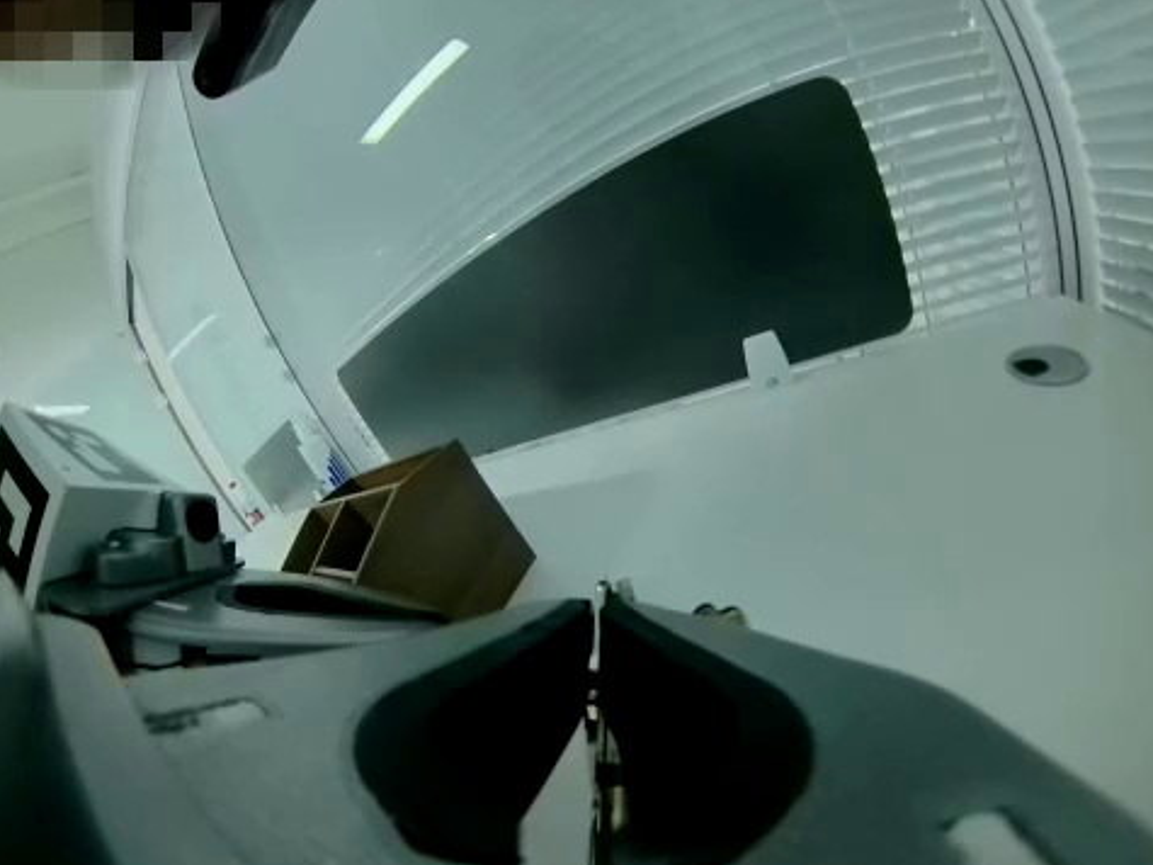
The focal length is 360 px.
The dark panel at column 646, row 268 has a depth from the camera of 360 millimeters.
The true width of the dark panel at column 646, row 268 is 250 millimeters.
